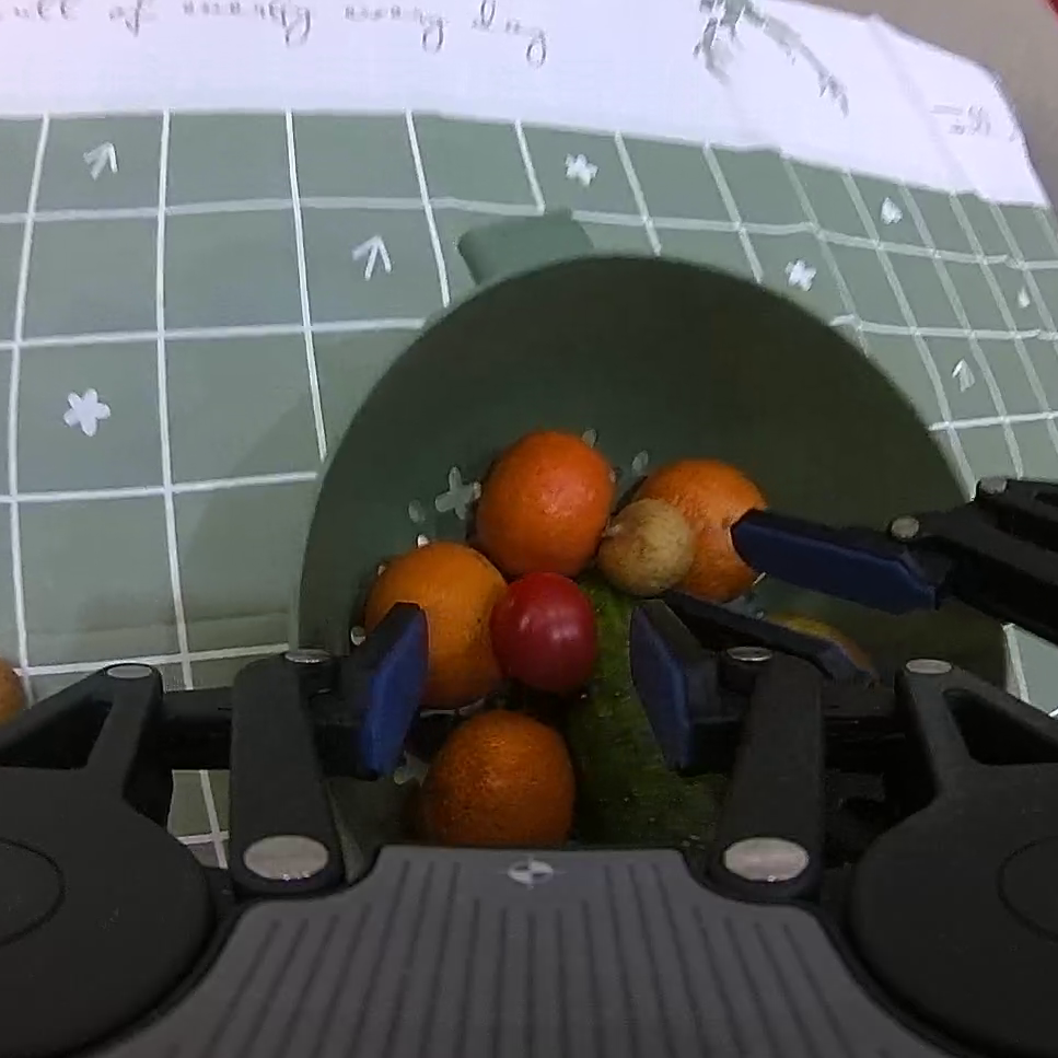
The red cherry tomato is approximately 1 inch in width.
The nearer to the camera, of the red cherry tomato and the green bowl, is the red cherry tomato.
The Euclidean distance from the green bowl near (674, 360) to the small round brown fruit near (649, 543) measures 2 inches.
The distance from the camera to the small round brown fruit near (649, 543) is 8 inches.
